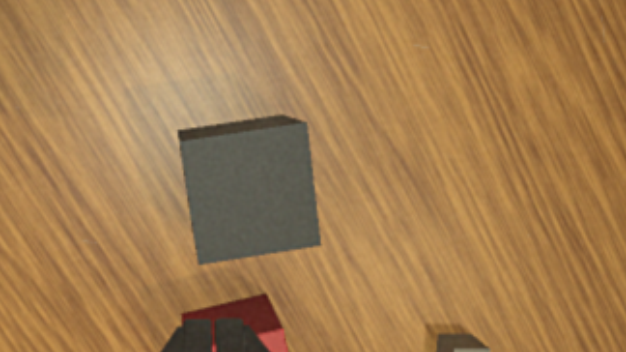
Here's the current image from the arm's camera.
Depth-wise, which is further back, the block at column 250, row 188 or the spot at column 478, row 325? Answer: the spot at column 478, row 325
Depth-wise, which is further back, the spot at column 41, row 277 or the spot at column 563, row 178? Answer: the spot at column 563, row 178
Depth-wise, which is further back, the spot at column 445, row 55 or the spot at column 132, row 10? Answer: the spot at column 445, row 55
